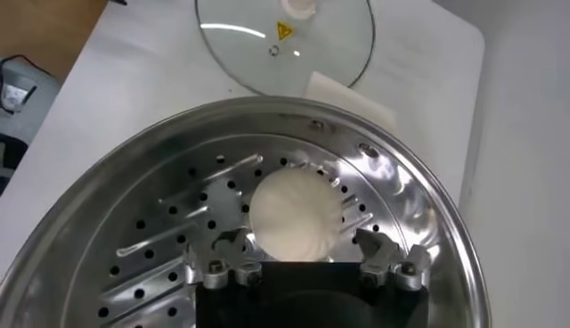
What is the depth separation between the steamer floor at (159, 241) and the spot at pixel (161, 64), the farther of the two?
6.7 in
distance the spot at pixel (398, 168) and the spot at pixel (212, 54)
12.2 in
Let me check the distance from the steamer floor at (159, 241) to the cream-white baozi at (294, 213).
4.0 in
Which one's further back, the spot at pixel (453, 168) or the cream-white baozi at (294, 213)?
the spot at pixel (453, 168)
